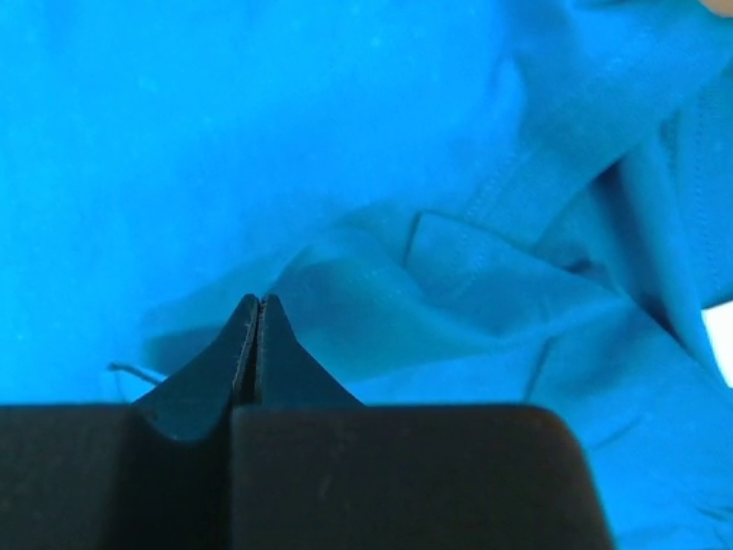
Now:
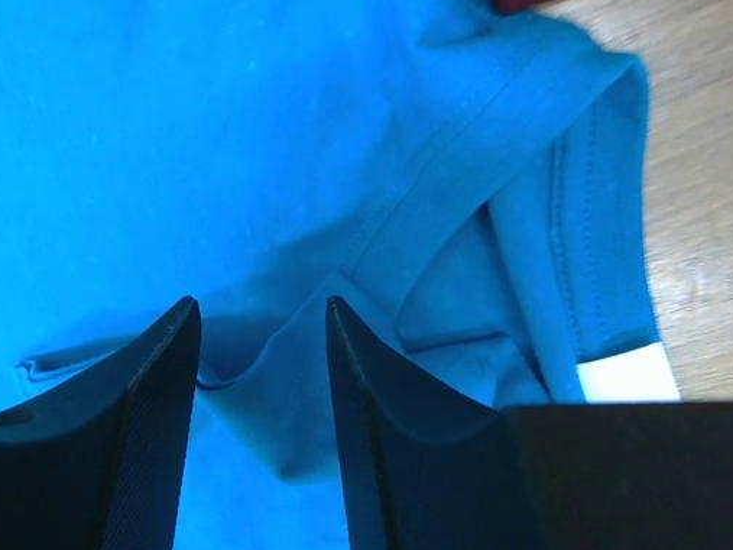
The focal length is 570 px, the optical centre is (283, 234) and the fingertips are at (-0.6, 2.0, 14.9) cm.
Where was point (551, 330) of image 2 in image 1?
[683, 276]
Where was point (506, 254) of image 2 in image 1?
[642, 203]
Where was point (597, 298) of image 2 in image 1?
[709, 251]
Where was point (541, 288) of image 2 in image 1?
[676, 235]
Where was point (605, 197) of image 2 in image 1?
[713, 157]
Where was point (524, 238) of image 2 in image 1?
[660, 187]
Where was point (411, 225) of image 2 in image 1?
[533, 187]
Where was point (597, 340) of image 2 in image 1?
[711, 289]
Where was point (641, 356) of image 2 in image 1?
out of view
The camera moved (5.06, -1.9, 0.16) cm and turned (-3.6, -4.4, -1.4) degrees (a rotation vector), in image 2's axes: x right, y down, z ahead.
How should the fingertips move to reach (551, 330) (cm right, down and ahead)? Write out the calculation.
Match in image 1: (683, 276)
Lens distortion: small
With the camera's turn undone = (683, 276) rotated by (3.6, 4.4, 1.4) degrees = (750, 252)
Shift in x = 750 - 551 = 199 px
Pixels from centre = 750 - 283 = 467 px
Depth = (focal length * move right - pixels from centre * move ahead) / shift = (570 * 5.06 - 467 * 0.16) / 199 = (2884.2 - 74.72) / 199 = 2809.48 / 199 = 14.1 cm
Right of the camera = (x - centre x) * depth / focal length = (551 - 283) * 14.1 / 570 = 6.6 cm
Down from the camera = (y - centre y) * depth / focal length = (330 - 234) * 14.1 / 570 = 2.4 cm
From the fingertips = (right, down, depth) - fingertips = (6.6, 2.4, 14.1) - (-0.6, 2.0, 14.9) = (7.2, 0.4, -0.8) cm
Would closing now pinch that exact spot? no
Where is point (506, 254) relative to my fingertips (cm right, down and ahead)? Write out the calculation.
Match in image 1: (642, 203)
Lens distortion: small
With the camera's turn undone = (642, 203) rotated by (3.6, 4.4, 1.4) degrees = (710, 174)
Shift in x = 710 - 506 = 204 px
Pixels from centre = 710 - 283 = 427 px
Depth = (focal length * move right - pixels from centre * move ahead) / shift = (570 * 5.06 - 427 * 0.16) / 204 = (2884.2 - 68.32) / 204 = 2815.88 / 204 = 13.8 cm
Right of the camera = (x - centre x) * depth / focal length = (506 - 283) * 13.8 / 570 = 5.4 cm
Down from the camera = (y - centre y) * depth / focal length = (254 - 234) * 13.8 / 570 = 0.5 cm
From the fingertips = (right, down, depth) - fingertips = (5.4, 0.5, 13.8) - (-0.6, 2.0, 14.9) = (6.0, -1.5, -1.1) cm
Would closing now pinch that exact spot? no
